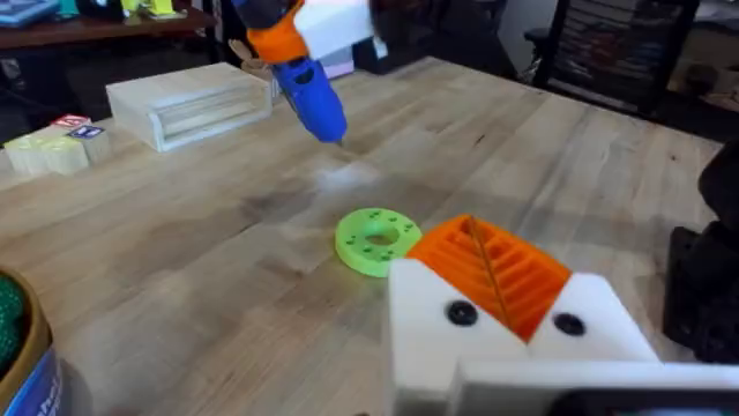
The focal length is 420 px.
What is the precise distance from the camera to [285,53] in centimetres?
30.3

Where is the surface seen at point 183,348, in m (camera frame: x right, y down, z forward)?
(-0.140, 0.104, 0.321)

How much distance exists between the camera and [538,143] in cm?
69.3

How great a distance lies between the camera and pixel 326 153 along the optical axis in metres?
0.59

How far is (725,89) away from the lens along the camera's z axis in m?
1.69

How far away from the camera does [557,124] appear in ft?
2.53

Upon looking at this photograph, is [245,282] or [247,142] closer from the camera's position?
[245,282]

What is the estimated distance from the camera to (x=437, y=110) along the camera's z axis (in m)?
0.76

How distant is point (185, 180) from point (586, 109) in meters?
0.77

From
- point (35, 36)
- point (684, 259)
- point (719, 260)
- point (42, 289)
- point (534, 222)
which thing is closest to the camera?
point (42, 289)

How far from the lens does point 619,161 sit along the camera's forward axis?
67.3 cm

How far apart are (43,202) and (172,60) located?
9.983ft

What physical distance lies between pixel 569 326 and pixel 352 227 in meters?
0.33

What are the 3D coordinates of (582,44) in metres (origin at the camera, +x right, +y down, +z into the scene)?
(0.781, -0.606, 1.519)

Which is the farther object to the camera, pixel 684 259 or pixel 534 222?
pixel 534 222

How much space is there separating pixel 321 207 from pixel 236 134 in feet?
0.68

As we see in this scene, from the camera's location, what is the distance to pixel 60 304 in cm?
34.2

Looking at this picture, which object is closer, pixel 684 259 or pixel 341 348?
pixel 341 348

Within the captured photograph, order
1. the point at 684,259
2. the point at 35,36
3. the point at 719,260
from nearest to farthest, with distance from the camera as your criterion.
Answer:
the point at 719,260 → the point at 684,259 → the point at 35,36

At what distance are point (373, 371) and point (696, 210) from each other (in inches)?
20.77

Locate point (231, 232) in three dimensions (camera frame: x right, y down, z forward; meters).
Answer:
(-0.139, 0.021, 0.434)

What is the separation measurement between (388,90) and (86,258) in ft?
1.94

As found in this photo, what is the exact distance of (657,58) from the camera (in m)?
1.41
